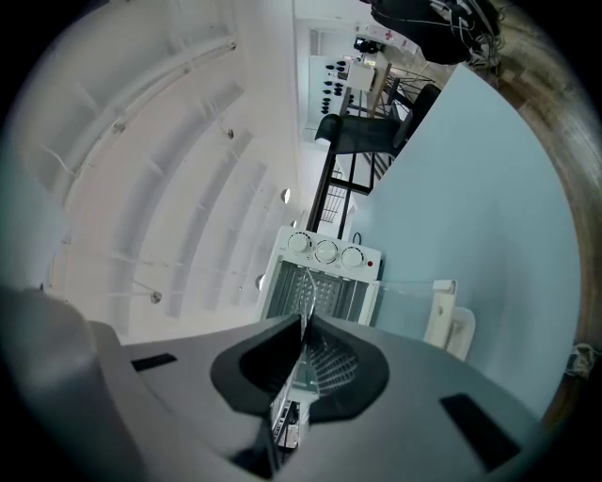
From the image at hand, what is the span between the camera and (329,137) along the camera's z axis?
0.94m

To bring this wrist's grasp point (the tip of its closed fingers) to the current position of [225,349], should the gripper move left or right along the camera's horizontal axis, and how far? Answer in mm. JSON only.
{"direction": "left", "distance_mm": 29}

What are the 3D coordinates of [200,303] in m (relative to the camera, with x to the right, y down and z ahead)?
(-2.852, 1.603, 3.268)

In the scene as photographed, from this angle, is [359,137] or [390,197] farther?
[359,137]

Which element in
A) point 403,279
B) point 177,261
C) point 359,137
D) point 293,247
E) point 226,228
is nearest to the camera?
point 403,279

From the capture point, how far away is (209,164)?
263.6 cm

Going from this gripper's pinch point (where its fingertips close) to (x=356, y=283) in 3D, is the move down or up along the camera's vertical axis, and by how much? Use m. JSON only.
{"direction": "down", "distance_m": 0.052}

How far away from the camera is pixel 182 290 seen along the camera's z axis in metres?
2.71

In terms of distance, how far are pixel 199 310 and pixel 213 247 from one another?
1.82m

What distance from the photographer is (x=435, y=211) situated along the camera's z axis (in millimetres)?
197

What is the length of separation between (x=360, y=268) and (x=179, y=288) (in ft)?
12.83

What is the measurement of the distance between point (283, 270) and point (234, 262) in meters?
4.60

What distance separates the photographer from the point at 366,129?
34.77 inches

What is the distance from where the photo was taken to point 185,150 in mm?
1866

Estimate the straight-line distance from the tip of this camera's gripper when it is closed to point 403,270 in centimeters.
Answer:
25.4

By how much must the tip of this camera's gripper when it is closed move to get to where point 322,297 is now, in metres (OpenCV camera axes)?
(0.079, 0.151, 0.438)

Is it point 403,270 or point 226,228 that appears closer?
point 403,270

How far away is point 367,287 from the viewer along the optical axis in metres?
0.33

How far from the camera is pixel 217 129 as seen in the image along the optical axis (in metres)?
2.38

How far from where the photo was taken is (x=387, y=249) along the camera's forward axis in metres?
0.35

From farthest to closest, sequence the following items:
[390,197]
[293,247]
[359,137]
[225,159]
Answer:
1. [225,159]
2. [359,137]
3. [390,197]
4. [293,247]

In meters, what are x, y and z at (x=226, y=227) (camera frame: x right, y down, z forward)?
(-2.243, -0.524, 3.787)

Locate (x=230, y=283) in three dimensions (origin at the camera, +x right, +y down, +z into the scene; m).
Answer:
(-2.423, 1.269, 4.332)

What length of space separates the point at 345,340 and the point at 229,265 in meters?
4.79

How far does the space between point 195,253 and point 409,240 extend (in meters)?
3.92

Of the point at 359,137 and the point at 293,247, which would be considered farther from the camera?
the point at 359,137

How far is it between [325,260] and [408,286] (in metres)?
0.17
